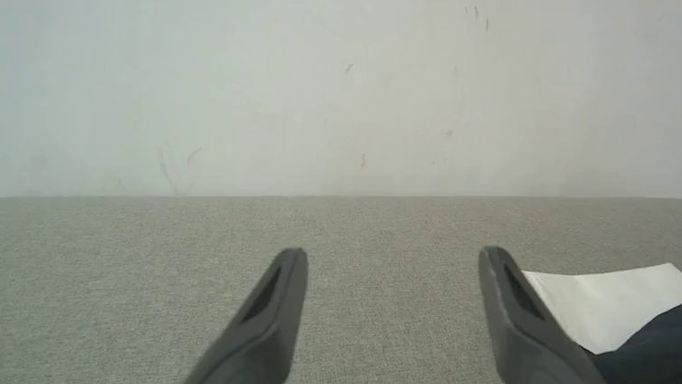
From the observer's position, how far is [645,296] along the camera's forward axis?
0.317 meters

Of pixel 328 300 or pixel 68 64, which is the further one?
pixel 68 64

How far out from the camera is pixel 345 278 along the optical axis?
34.2cm

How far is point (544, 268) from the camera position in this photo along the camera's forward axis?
36.7 centimetres

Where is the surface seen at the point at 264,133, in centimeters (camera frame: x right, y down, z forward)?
(-9.9, -7.7, 61.4)

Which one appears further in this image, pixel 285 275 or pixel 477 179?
pixel 477 179

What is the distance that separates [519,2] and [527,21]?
2.9cm

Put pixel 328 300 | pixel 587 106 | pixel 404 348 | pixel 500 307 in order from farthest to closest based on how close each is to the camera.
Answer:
pixel 587 106 > pixel 328 300 > pixel 404 348 > pixel 500 307

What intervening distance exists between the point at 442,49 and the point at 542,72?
0.522 feet

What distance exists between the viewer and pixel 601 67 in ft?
2.020

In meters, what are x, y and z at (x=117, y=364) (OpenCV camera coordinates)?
(-0.124, 0.097, 0.267)

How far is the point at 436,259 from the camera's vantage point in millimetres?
370

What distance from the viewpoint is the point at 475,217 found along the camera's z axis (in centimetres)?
45.3

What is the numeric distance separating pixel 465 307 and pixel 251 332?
260mm

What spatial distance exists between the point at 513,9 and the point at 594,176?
0.328m

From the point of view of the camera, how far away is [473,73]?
1.977 ft

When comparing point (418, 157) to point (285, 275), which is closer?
point (285, 275)

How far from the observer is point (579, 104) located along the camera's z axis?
640 millimetres

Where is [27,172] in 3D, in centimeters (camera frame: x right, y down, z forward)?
(-38.5, -2.4, 60.5)

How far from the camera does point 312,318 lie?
0.983 ft

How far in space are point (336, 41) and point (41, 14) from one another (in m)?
0.321

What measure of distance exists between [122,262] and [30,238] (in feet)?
0.319

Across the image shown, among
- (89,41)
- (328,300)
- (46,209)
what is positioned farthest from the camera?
(89,41)
